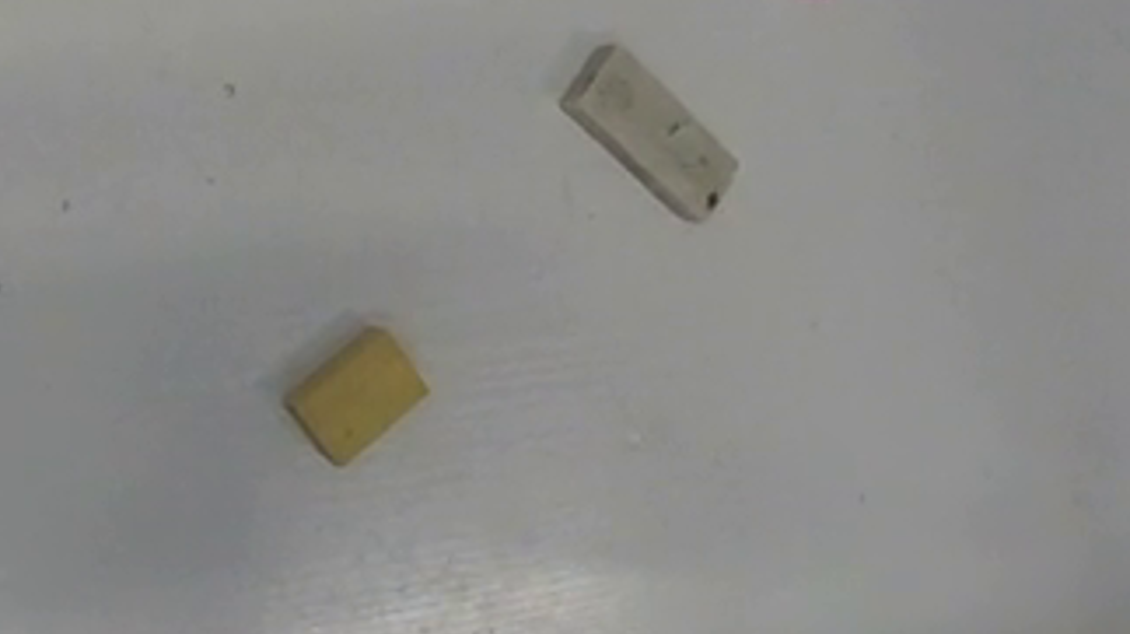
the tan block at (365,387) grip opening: 2.3 cm.
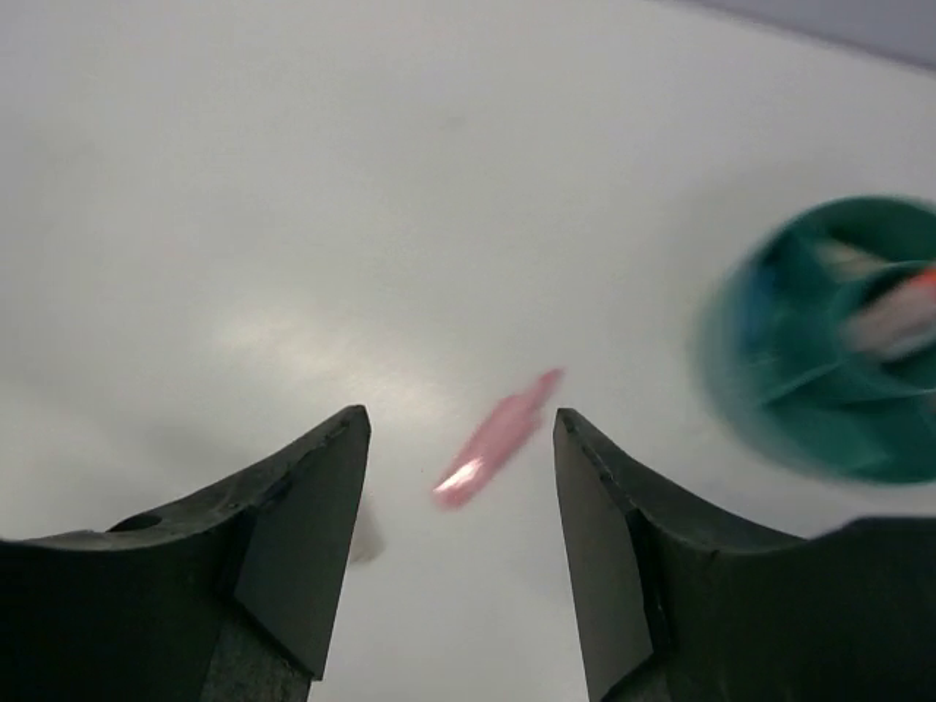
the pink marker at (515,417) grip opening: 2.7 cm.
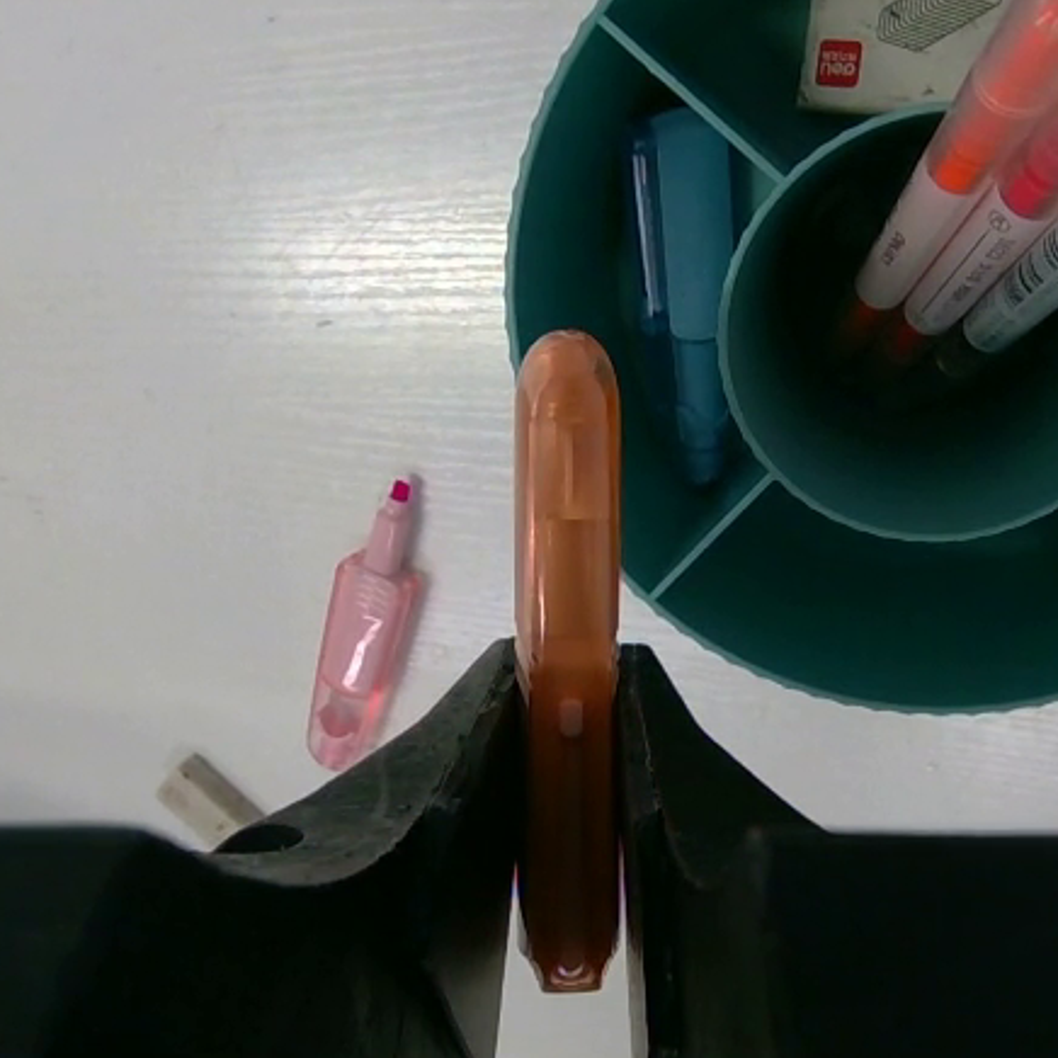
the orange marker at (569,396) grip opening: 1.2 cm.
